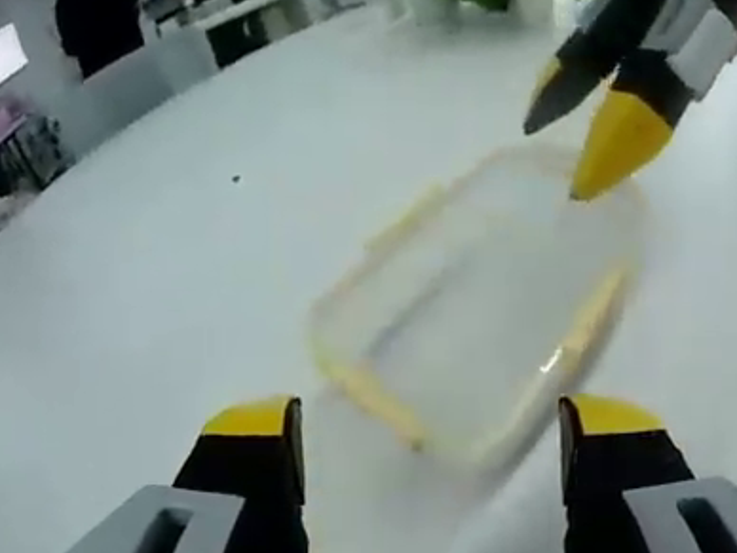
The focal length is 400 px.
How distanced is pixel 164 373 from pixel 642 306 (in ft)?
1.074

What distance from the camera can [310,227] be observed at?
340mm

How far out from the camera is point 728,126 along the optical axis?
0.271 metres

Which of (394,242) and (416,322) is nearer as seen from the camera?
(416,322)

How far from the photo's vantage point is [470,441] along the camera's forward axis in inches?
7.40

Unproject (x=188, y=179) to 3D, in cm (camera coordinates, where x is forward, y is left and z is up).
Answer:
(47.7, 23.5, 11.5)

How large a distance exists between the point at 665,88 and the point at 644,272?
15.0 centimetres

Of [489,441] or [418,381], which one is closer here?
[489,441]

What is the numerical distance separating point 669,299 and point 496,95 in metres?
0.320

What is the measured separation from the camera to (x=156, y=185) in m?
0.503

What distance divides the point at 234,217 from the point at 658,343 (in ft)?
1.204

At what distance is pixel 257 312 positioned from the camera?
0.948 ft

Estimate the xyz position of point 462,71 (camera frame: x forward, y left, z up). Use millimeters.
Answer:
(489, -123, 278)

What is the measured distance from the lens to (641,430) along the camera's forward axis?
0.247 ft

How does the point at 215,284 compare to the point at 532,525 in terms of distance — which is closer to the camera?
the point at 532,525

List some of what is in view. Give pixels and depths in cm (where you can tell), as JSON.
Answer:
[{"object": "white table", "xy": [171, 270], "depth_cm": 35.5}, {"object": "clear plastic container", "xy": [466, 308]}]

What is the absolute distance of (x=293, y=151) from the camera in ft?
1.464

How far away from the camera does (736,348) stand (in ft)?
0.517
